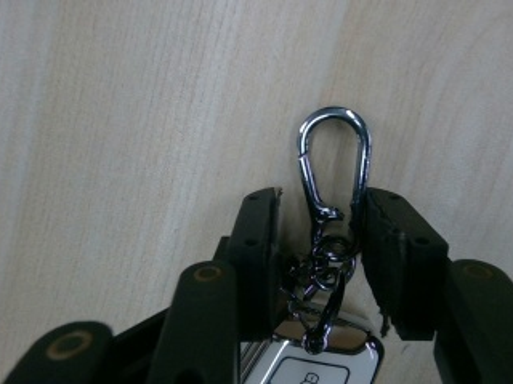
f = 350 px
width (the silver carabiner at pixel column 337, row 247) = 0.7 inches
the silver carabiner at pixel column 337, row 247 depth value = 3.6 inches
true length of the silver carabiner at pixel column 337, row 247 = 1.7 inches
